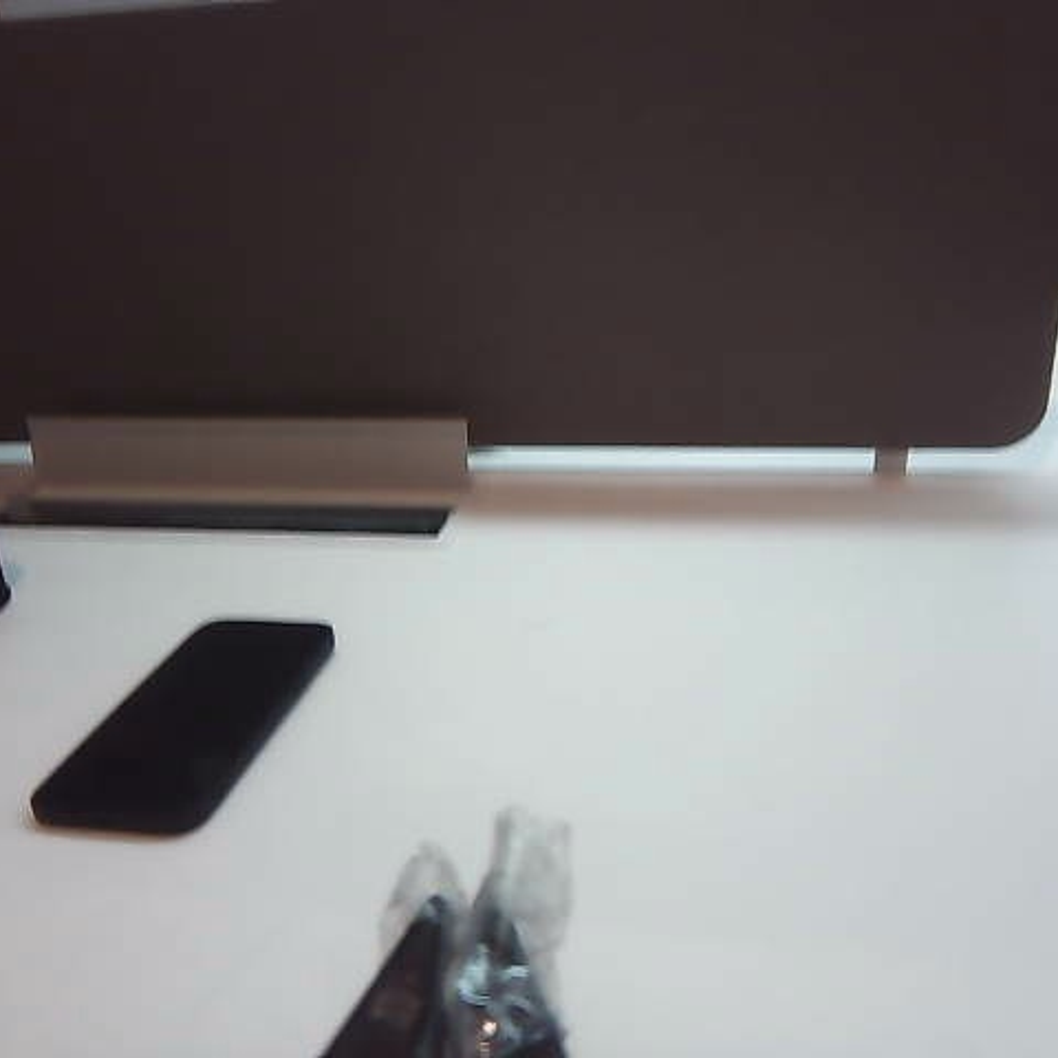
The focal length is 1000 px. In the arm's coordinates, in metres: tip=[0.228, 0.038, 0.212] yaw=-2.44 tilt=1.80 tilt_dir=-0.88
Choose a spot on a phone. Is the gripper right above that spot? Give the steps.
Phone: pixel (186, 721)
Where the gripper would land: below the picture
Gap right in the picture ≈ -0.188 m
Gap up in the picture ≈ 0.350 m
Picture right, in the arm's axes = (cos(yaw), sin(yaw)) = (cos(-2.44), sin(-2.44)) = (-0.764, -0.645)
Picture up, in the arm's axes = (-sin(yaw), cos(yaw)) = (0.645, -0.764)
Move = gap right × picture right + gap up × picture up = -0.188 × (-0.764, -0.645) + 0.350 × (0.645, -0.764) = (0.369, -0.146) m
Goal = tip + move = (0.228, 0.038) + (0.369, -0.146) = (0.597, -0.108) m
Distance to move = √(0.369² + (-0.146)²) = 0.397 m
Lined up (within 0.02 m)? 0.397 ≥ 0.02, so no
